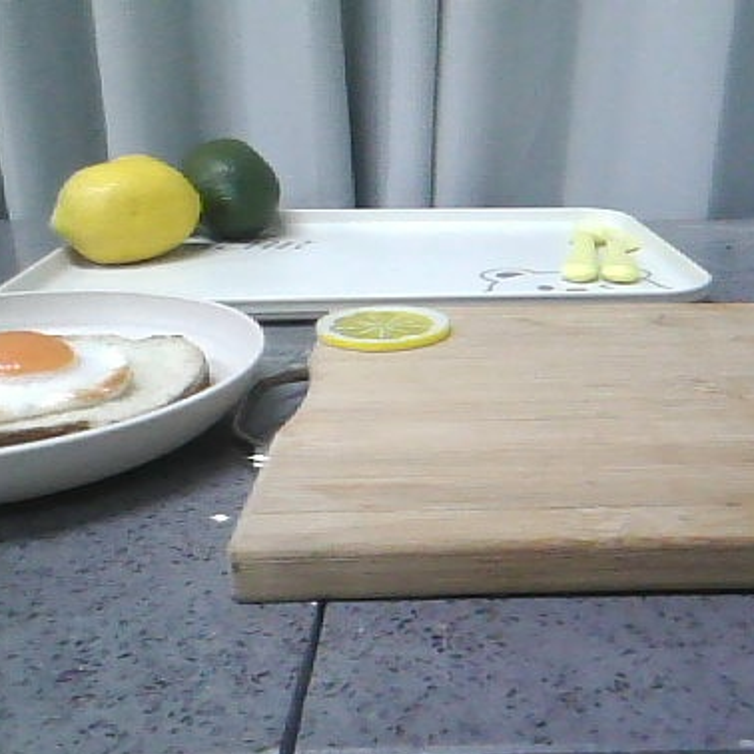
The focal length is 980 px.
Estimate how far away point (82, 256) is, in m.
0.601
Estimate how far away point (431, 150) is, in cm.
77.3
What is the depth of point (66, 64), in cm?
79.8
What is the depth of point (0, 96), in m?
0.758
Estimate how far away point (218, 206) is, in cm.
64.8
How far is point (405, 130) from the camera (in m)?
0.761
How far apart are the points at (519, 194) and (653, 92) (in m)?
0.133
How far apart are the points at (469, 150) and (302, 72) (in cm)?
13.8
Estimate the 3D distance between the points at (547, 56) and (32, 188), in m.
0.428
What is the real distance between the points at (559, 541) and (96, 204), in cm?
45.0
